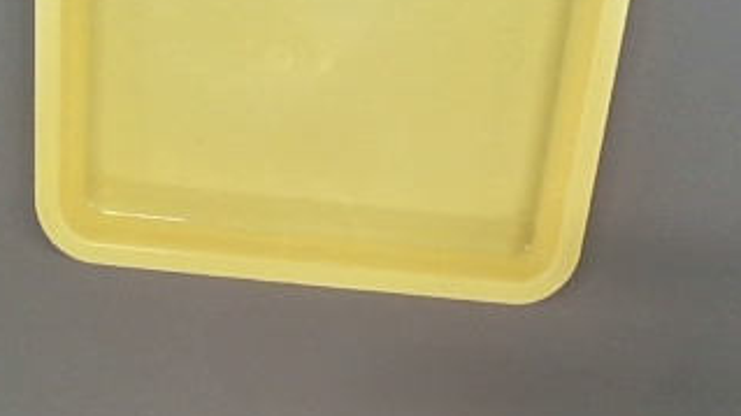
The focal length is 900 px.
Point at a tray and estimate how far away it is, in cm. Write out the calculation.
Position in the image: (326, 36)
Edge pixels: (38, 19), (613, 82)
Size in pixels = sqrt((613 - 38)^2 + (82 - 19)^2) = 578 px
Physical size: about 33.3 cm
Distance from the camera = focal length * physical size / size in pixels = 900 * 33.3 / 578 = 51.9 cm
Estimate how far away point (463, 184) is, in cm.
56.8
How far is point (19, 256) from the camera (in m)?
0.580
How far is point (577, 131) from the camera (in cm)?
53.6
